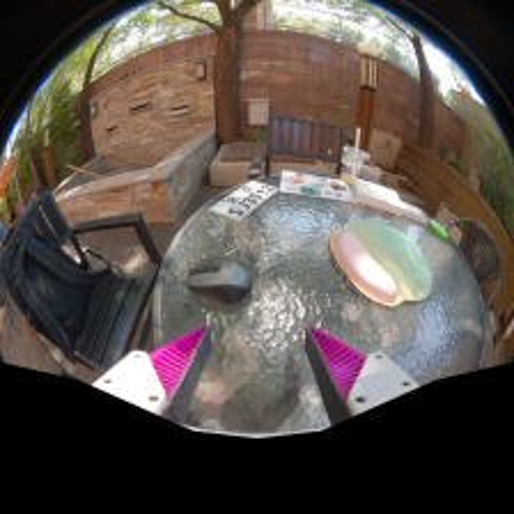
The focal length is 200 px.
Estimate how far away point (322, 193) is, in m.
0.501
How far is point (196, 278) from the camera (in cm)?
27.0
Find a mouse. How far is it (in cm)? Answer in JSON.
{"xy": [221, 278], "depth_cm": 25.8}
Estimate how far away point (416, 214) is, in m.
0.447
